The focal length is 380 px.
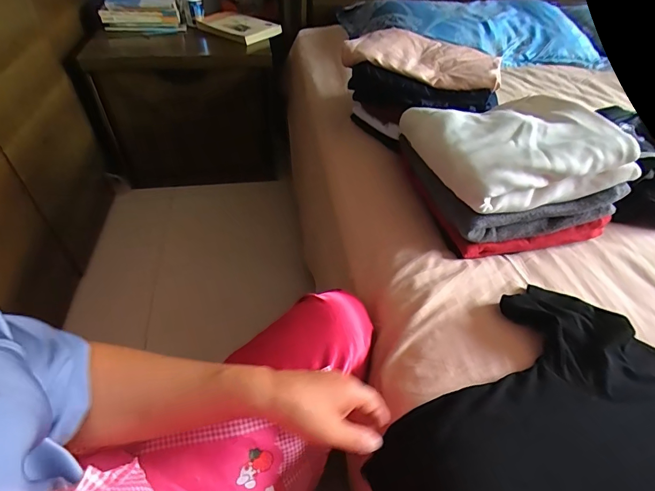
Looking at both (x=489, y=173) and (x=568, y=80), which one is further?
(x=568, y=80)

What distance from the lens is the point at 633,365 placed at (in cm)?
44.9

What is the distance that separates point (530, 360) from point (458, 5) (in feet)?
3.80

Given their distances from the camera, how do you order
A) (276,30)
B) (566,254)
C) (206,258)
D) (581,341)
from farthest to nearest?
(206,258) → (276,30) → (566,254) → (581,341)

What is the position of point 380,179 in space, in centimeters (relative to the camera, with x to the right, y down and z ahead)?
(14.1, -17.5, 100.5)

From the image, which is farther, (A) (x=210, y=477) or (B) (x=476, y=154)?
(B) (x=476, y=154)

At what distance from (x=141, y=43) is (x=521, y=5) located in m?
1.19

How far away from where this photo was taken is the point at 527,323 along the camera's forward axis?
0.48 m

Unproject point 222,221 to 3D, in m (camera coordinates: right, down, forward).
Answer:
(-0.497, -0.113, 1.802)

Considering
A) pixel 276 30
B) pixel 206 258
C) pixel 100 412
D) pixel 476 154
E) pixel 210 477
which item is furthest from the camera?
pixel 206 258

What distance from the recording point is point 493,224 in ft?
1.77

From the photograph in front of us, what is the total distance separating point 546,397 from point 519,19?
3.716ft

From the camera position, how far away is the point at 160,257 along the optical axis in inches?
73.36

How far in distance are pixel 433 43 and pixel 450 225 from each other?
42.1cm

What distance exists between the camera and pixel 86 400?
31.6 centimetres

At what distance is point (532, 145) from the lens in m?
0.53

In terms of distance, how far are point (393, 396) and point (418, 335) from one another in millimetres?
82

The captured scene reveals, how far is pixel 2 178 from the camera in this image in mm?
840

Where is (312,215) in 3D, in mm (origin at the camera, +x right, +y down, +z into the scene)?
(-66, -133, 1702)

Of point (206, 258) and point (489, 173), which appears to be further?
point (206, 258)

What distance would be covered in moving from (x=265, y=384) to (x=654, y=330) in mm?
504

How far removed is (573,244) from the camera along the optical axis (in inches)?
23.88

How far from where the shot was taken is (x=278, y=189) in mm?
1669
